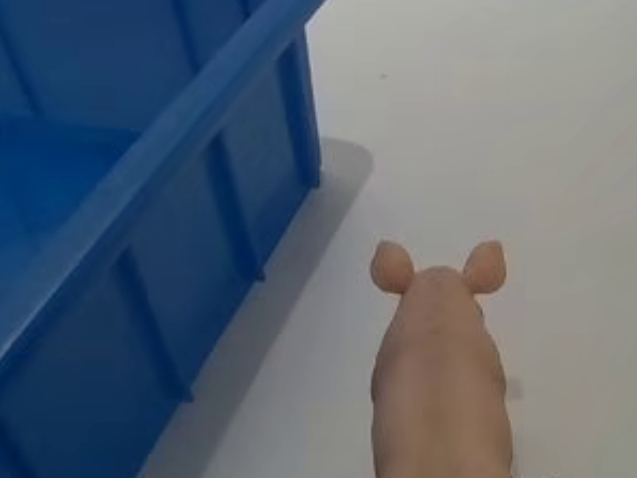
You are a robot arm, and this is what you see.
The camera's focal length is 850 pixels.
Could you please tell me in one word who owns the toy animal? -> Unknown
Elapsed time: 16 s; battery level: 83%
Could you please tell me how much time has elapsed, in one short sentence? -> The elapsed time is 16 seconds.
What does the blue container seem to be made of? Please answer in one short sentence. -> It seems to be made of plastic.
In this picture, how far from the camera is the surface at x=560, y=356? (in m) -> 0.223 m
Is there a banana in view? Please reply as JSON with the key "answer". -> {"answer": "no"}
